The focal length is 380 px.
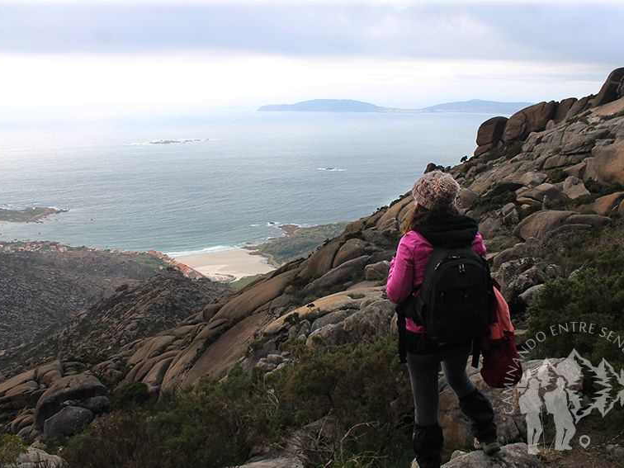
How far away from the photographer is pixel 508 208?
19.2 metres

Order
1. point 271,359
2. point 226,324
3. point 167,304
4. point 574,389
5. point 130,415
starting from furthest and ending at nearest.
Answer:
point 167,304 > point 226,324 > point 271,359 > point 130,415 > point 574,389

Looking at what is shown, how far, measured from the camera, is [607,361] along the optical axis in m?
4.39

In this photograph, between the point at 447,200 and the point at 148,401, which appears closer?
the point at 447,200

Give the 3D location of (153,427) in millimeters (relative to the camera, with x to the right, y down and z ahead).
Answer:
(-2268, 2775, 5519)

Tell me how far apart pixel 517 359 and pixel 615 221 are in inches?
566

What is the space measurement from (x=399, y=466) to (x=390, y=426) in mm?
594

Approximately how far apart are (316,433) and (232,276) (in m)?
73.3

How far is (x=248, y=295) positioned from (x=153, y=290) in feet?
73.2

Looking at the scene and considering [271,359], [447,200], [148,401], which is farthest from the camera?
[148,401]

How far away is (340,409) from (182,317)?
35012 mm

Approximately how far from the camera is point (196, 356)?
19.2 meters

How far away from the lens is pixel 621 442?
12.6ft

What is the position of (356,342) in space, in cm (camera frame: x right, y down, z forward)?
(110, 264, 936)

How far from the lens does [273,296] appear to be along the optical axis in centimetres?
2219

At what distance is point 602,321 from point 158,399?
16118 millimetres

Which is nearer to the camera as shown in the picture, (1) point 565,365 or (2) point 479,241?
(2) point 479,241

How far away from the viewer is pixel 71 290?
59333mm

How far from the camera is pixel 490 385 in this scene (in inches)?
139

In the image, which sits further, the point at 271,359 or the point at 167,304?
the point at 167,304

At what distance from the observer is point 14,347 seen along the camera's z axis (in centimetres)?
4185

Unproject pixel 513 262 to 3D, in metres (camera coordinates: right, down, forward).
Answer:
(4.84, 0.68, 9.17)

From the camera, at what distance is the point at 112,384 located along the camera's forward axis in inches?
865
